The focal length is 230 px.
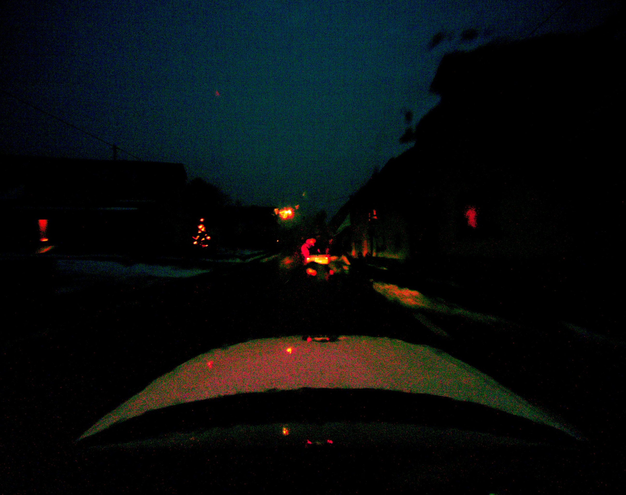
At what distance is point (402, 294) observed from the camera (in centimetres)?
643

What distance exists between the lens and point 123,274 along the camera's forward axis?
442 inches

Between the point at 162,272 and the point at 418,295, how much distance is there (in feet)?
41.6

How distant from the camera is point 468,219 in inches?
427

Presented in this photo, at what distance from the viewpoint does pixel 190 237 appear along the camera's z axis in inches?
1169

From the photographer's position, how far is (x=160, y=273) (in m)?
12.3

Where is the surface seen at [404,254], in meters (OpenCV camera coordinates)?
(5.42, 0.54, 14.57)

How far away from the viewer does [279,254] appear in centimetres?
3403

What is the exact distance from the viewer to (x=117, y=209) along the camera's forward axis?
1853cm

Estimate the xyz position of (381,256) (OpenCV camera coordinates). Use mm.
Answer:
(5140, 800, 18662)

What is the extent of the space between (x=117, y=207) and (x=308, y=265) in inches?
706

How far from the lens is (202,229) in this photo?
25434 mm

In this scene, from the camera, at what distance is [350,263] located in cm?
1843

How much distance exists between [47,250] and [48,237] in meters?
1.52

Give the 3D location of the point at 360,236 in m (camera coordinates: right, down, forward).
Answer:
(4.62, -1.06, 25.31)

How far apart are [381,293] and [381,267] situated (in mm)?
7526
